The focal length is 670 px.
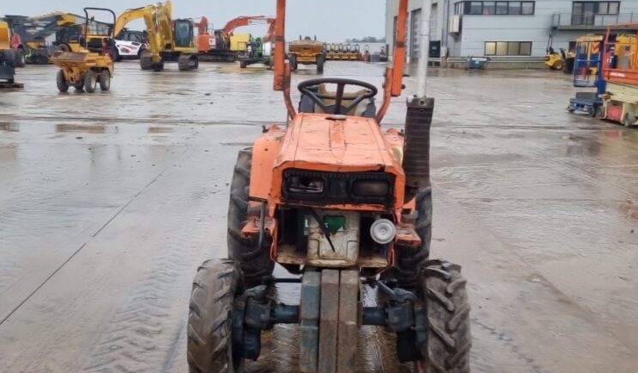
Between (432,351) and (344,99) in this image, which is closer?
(432,351)

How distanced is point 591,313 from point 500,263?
1077 mm

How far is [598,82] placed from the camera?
54.8 feet

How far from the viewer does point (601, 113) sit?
1618 centimetres

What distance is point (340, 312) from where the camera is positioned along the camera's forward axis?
2908mm

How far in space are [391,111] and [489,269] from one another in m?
12.2

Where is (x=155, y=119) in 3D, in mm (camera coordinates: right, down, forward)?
(-3520, -1446, 14425)

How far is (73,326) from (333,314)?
2.12 metres

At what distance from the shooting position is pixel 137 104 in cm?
1730

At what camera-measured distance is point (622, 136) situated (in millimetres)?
13356

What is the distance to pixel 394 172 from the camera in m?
2.97

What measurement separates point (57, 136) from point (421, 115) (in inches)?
396

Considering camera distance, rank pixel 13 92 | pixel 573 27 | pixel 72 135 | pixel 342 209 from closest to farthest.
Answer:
pixel 342 209
pixel 72 135
pixel 13 92
pixel 573 27

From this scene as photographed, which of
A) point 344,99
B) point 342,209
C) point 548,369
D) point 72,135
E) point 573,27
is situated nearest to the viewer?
point 342,209

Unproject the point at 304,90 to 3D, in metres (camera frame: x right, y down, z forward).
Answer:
(-0.10, -0.63, 4.40)

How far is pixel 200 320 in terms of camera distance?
118 inches

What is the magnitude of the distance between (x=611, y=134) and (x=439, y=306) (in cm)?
1198

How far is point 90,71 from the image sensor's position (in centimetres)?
1979

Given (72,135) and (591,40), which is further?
(591,40)

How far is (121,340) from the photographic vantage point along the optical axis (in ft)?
13.3

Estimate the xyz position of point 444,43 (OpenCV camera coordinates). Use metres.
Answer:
(9.60, -10.91, 50.80)

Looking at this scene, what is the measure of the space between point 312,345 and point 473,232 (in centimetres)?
387

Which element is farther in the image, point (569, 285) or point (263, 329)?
point (569, 285)
